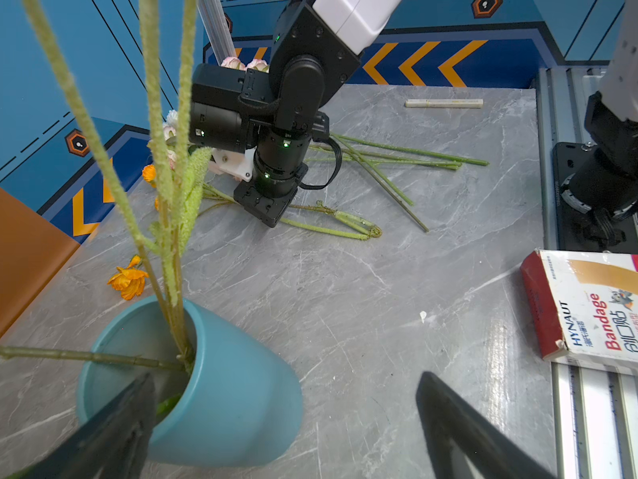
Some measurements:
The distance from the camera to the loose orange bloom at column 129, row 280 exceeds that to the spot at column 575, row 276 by 6.3 centimetres.
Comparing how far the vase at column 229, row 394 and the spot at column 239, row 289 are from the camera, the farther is the spot at column 239, row 289.
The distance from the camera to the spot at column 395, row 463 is 27.4 centimetres.
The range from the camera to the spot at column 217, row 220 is 45.5 centimetres.
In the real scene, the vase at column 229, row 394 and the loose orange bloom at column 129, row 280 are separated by 32.9 centimetres, point to point.
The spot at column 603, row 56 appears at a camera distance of 53.7 centimetres.
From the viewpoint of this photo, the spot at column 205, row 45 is 68.1 centimetres away.
